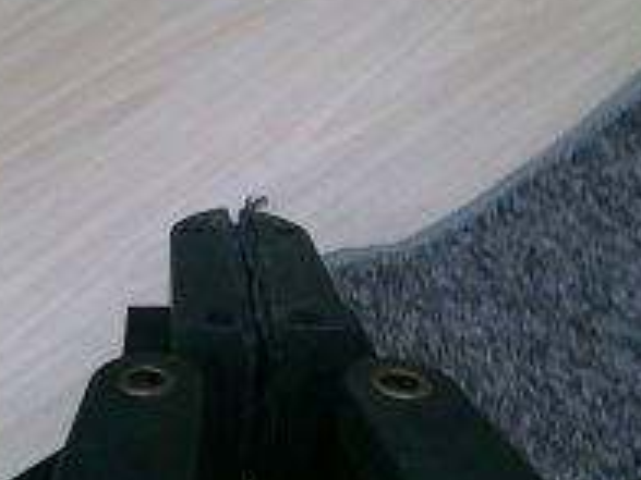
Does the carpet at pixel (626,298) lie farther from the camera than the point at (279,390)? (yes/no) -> yes
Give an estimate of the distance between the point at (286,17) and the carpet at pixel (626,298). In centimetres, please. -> approx. 15.7 centimeters
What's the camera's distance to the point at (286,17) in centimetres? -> approx. 28.7 centimeters
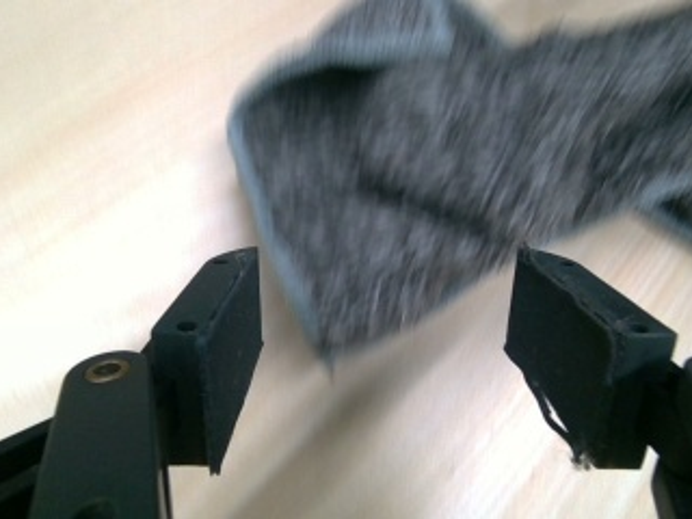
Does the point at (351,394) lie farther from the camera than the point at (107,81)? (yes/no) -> no
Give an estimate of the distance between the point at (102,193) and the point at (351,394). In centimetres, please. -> approx. 10.6 centimeters
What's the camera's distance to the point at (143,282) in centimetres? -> approx. 14.7 centimeters
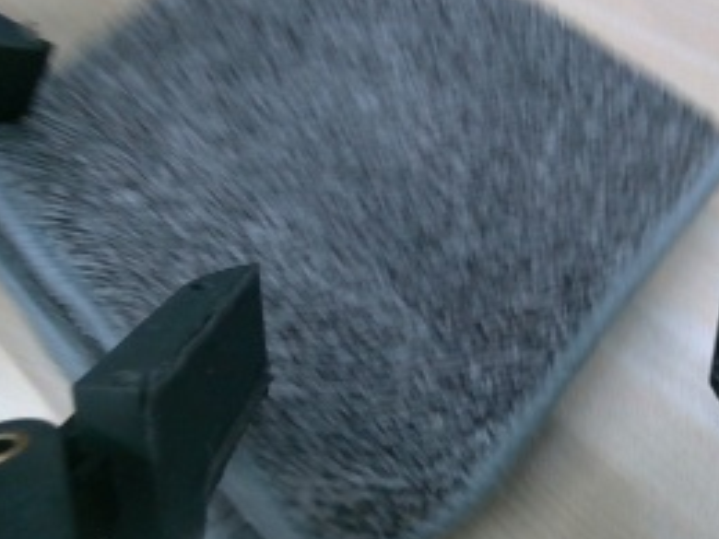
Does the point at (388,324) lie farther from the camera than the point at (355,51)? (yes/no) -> no
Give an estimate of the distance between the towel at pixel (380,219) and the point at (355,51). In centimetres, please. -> approx. 4.9 centimeters
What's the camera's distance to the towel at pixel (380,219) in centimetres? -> approx. 13.3 centimeters
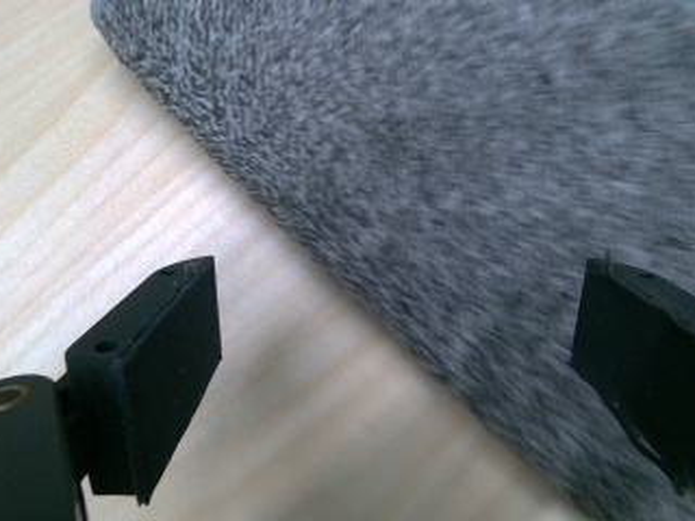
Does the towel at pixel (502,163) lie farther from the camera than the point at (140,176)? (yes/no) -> no
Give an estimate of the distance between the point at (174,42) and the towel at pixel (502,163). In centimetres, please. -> approx. 8.6 centimeters
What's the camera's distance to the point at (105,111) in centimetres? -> approx. 13.8 centimeters
